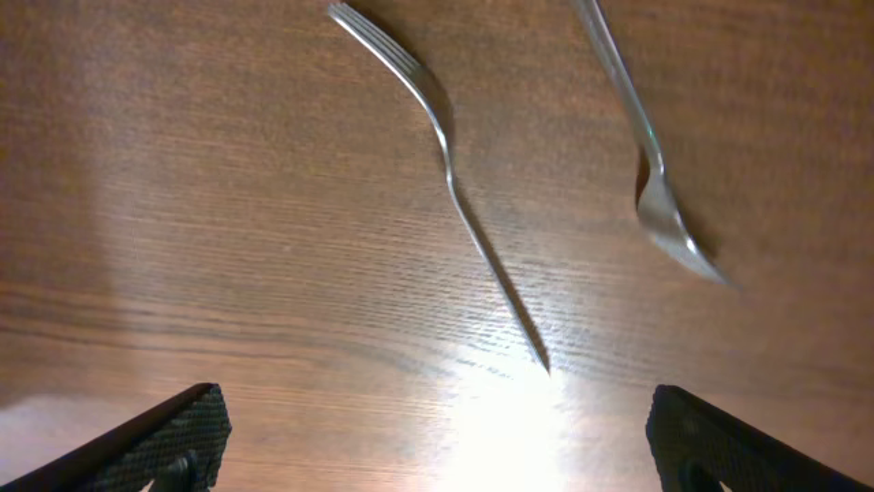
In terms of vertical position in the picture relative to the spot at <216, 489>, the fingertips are further up.
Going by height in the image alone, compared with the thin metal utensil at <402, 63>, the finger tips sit lower.
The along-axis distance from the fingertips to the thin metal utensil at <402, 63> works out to 10.4 centimeters.
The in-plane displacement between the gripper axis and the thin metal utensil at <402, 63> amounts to 1.2 centimeters left and 6.4 centimeters up.
